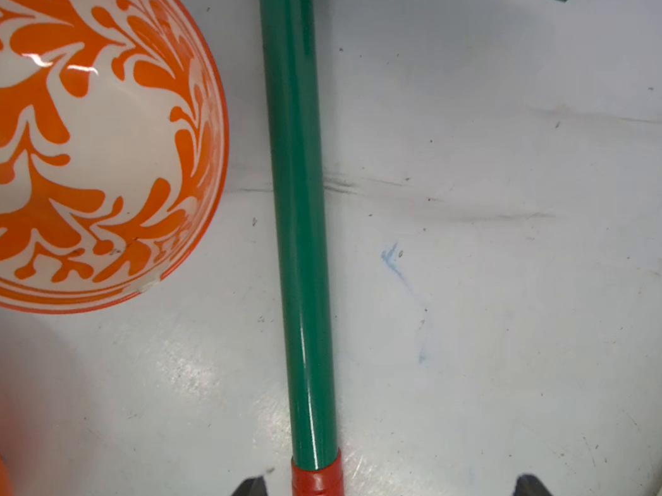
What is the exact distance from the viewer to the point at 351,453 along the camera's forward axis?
22.3 centimetres

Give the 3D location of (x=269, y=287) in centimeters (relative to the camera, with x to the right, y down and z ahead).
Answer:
(-2.8, 1.8, 21.0)

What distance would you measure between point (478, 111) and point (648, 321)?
0.145 metres

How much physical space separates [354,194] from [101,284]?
0.109 m

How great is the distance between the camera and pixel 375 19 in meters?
0.193

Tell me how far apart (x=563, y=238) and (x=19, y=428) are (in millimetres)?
280

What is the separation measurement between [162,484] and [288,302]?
116 mm

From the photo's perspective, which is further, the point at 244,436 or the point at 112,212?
the point at 244,436

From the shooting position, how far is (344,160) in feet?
0.664

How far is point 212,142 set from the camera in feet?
0.527

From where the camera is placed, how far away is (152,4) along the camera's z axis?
14.6cm

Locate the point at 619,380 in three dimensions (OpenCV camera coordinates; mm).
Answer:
(163, 70, 223)

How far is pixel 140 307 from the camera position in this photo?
0.689 ft

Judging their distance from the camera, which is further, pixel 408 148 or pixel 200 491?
pixel 200 491

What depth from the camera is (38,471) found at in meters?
0.220

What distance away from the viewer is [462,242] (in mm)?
209

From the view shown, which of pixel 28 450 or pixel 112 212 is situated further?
pixel 28 450

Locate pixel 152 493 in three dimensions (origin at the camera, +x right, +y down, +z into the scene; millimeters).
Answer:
(-89, 117, 224)

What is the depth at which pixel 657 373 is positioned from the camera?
224mm

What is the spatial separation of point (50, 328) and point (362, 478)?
0.548 ft

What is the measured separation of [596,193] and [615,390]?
10.6 centimetres
